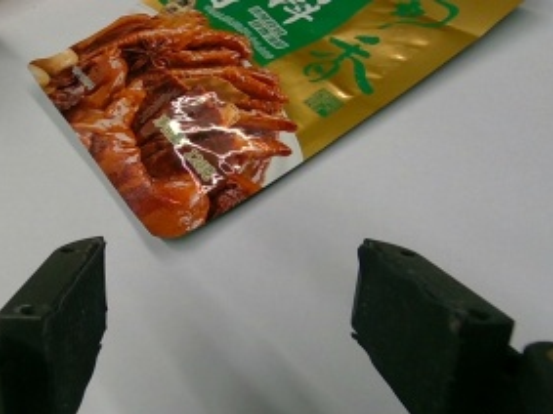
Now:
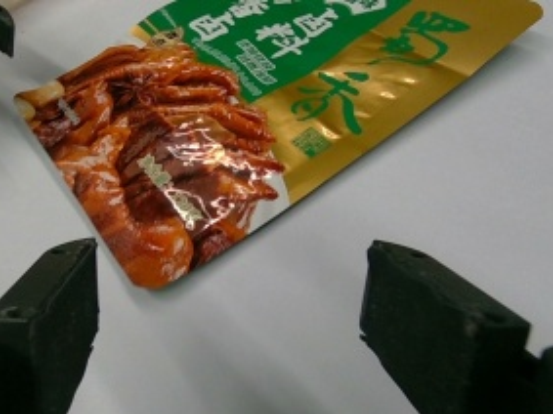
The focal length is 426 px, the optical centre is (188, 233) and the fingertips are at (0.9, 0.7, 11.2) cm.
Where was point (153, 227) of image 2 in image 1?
[169, 183]
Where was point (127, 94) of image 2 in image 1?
[141, 59]
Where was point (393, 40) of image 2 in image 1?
[404, 4]
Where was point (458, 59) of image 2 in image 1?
[468, 21]
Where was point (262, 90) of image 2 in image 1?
[274, 54]
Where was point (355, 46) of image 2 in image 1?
[366, 11]
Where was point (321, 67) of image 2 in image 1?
[332, 32]
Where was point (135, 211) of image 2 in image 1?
[151, 169]
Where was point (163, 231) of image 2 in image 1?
[179, 186]
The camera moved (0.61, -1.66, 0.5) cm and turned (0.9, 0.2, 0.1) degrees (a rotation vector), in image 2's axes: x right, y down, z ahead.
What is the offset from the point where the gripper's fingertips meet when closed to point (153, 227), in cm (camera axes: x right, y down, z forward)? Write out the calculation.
Match in image 1: (169, 183)
Lens distortion: small
Without the rotation = (169, 183) rotated by (-0.9, -0.2, -0.1) degrees = (167, 190)
Disparity in y = 190 - 227 = -37 px
Pixels from centre = 190 - 233 = -43 px
Depth = (focal length * move down - pixels from centre * move ahead) / disparity = (426 * (-1.66) - (-43) * 0.5) / (-37) = (-707.16 - (-21.5)) / (-37) = -685.66 / (-37) = 18.5 cm
Right of the camera = (x - centre x) * depth / focal length = (153 - 188) * 18.5 / 426 = -1.5 cm
Down from the camera = (y - centre y) * depth / focal length = (227 - 233) * 18.5 / 426 = -0.3 cm
From the fingertips = (right, down, depth) - fingertips = (-1.5, -0.3, 18.5) - (0.9, 0.7, 11.2) = (-2.4, -1.0, 7.3) cm
If I closed now, would that point be between the fingertips? no
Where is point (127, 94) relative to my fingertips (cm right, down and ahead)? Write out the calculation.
Match in image 1: (141, 59)
Lens distortion: small
Without the rotation = (141, 59) rotated by (-0.9, -0.2, -0.1) degrees = (139, 67)
Disparity in y = 67 - 94 = -27 px
Pixels from centre = 67 - 233 = -166 px
Depth = (focal length * move down - pixels from centre * move ahead) / disparity = (426 * (-1.66) - (-166) * 0.5) / (-27) = (-707.16 - (-83)) / (-27) = -624.16 / (-27) = 23.1 cm
Right of the camera = (x - centre x) * depth / focal length = (127 - 188) * 23.1 / 426 = -3.3 cm
Down from the camera = (y - centre y) * depth / focal length = (94 - 233) * 23.1 / 426 = -7.5 cm
From the fingertips = (right, down, depth) - fingertips = (-3.3, -7.5, 23.1) - (0.9, 0.7, 11.2) = (-4.2, -8.2, 11.9) cm
If I closed now, would that point be between the fingertips? no
